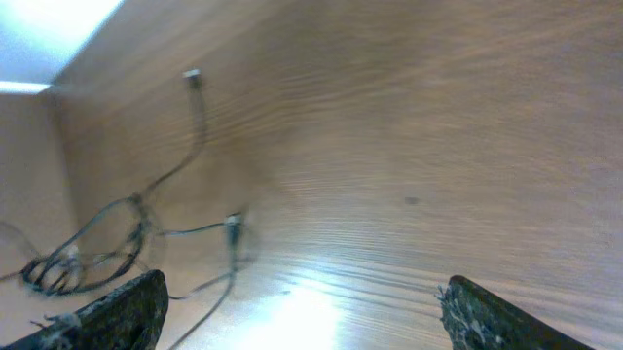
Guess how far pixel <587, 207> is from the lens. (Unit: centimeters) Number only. 17
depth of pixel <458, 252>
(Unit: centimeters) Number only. 22
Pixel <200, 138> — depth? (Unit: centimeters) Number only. 40
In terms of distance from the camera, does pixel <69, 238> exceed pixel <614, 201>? Yes.
